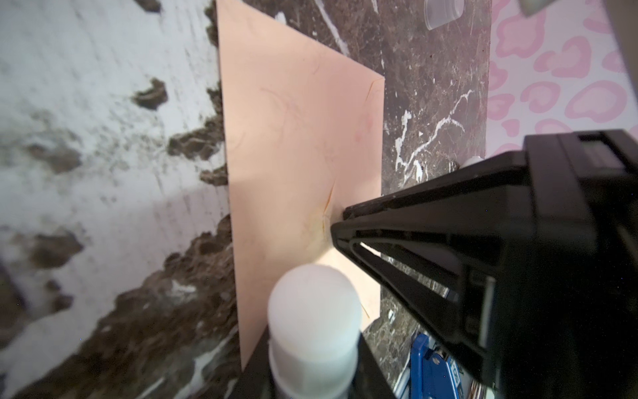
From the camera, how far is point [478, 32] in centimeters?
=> Roughly 36.0 cm.
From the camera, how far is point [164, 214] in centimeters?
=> Roughly 6.7 cm.
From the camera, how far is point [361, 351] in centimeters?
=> Roughly 7.3 cm.
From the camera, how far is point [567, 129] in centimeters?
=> Roughly 44.9 cm.
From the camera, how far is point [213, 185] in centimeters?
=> Roughly 7.6 cm.
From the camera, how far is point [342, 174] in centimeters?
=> Roughly 12.5 cm.
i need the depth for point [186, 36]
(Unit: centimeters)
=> Roughly 6.8 cm.
